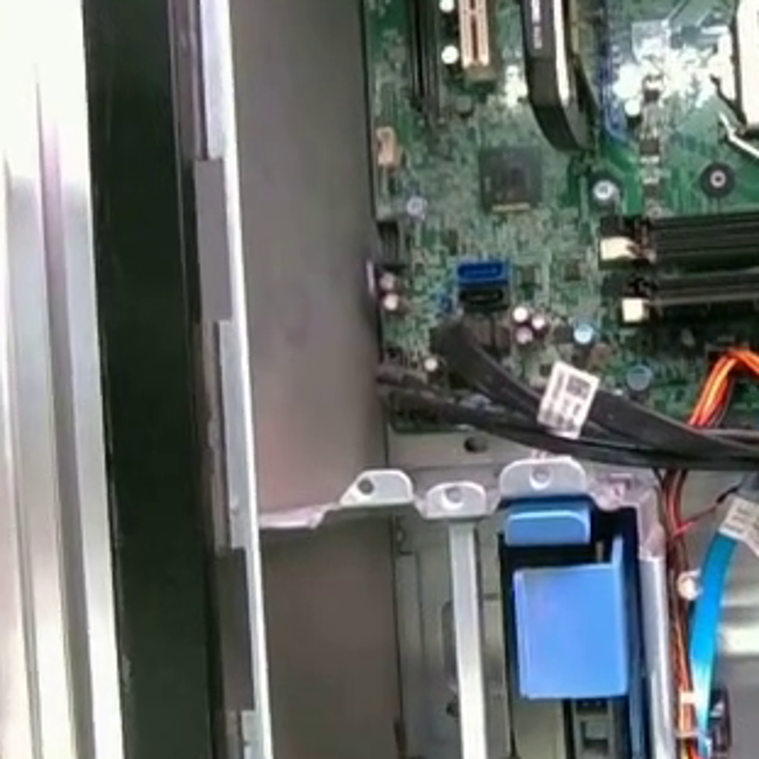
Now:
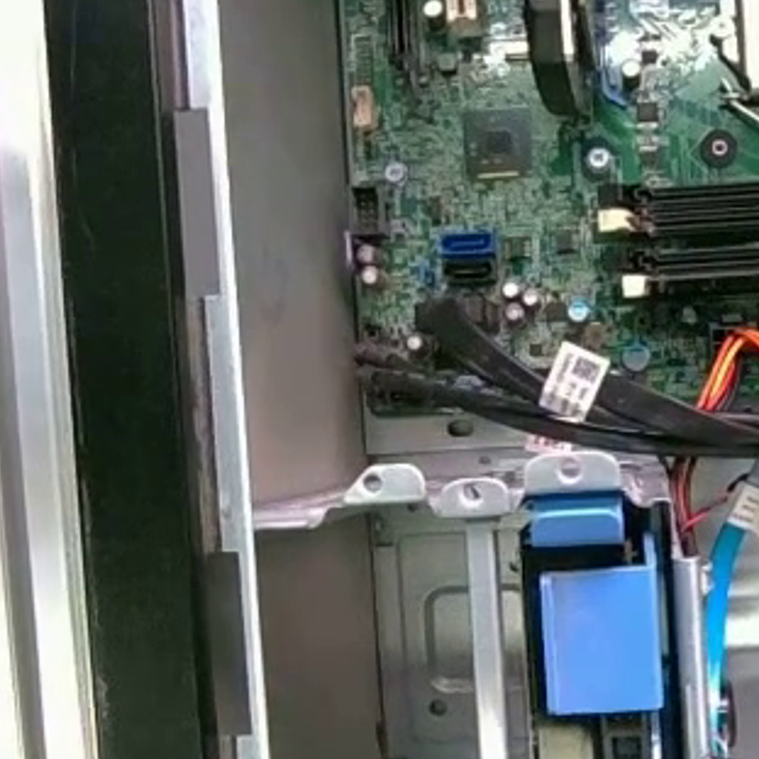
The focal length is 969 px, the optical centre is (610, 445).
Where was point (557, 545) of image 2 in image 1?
[527, 544]
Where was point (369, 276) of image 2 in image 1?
[391, 303]
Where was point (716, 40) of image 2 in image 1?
[714, 78]
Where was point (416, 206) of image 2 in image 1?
[434, 237]
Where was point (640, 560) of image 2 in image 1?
[608, 559]
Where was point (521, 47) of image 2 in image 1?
[525, 90]
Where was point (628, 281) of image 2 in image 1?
[628, 305]
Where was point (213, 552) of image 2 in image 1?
[223, 549]
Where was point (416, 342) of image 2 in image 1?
[432, 364]
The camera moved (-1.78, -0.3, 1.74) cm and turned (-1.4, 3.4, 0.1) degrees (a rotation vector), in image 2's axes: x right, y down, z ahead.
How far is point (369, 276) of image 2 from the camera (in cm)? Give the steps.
In image 1: (391, 303)
Lens distortion: small
With the camera's turn undone = (391, 303) rotated by (1.4, -3.4, -0.1) degrees = (328, 277)
Parallax in x = 328 - 369 = -41 px
Pixels from centre = 328 - 610 = -282 px
Depth = (focal length × move right - pixels from centre × move ahead) / parallax = (969 × (-1.78) - (-282) × 1.74) / (-41) = (-1724.82 - (-490.68)) / (-41) = -1234.14 / (-41) = 30.1 cm
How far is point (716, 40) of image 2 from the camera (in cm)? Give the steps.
In image 1: (714, 78)
Lens distortion: small
With the camera's turn undone = (714, 78) rotated by (1.4, -3.4, -0.1) degrees = (656, 52)
Parallax in x = 656 - 716 = -60 px
Pixels from centre = 656 - 610 = 46 px
Depth = (focal length × move right - pixels from centre × move ahead) / parallax = (969 × (-1.78) - 46 × 1.74) / (-60) = (-1724.82 - 80.04) / (-60) = -1804.86 / (-60) = 30.1 cm
